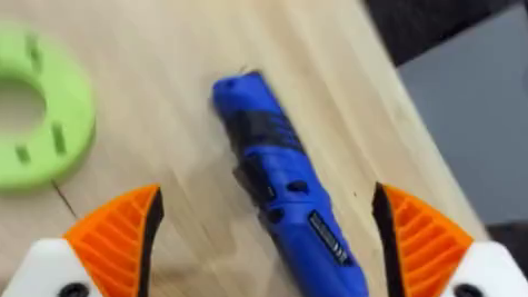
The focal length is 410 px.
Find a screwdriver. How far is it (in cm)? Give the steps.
Pixel: (289, 223)
Edges: (261, 221), (323, 189)
Size in the image = √((323 − 261)² + (221 − 189)²) = 70 px
True size ≈ 5.0 cm
Distance from the camera = focal length × true size / size in the image = 410 × 5.0 / 70 = 29.3 cm
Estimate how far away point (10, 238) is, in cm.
24.0
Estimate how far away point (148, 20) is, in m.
0.305
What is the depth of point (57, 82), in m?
0.249
